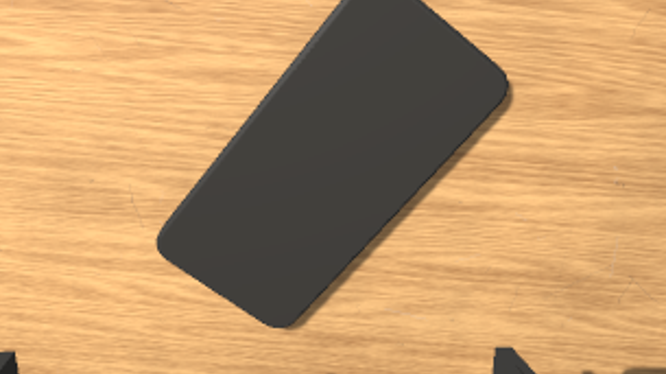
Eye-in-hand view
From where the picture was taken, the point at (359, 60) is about 208 millimeters away.
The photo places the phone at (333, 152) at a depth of 223 millimeters.
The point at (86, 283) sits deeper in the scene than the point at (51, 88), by 37 millimeters.
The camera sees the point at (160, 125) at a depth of 226 millimeters.
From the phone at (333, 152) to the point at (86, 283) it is 125 millimeters.
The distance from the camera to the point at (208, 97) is 222 millimeters.
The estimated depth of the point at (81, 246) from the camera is 248 millimeters.
